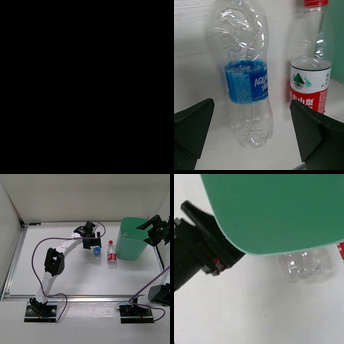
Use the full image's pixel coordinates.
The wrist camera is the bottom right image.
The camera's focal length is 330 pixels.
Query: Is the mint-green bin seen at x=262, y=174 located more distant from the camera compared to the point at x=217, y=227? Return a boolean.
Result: False
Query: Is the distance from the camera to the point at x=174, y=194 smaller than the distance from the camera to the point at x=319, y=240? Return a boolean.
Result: False
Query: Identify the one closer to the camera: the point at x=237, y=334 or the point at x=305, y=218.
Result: The point at x=305, y=218
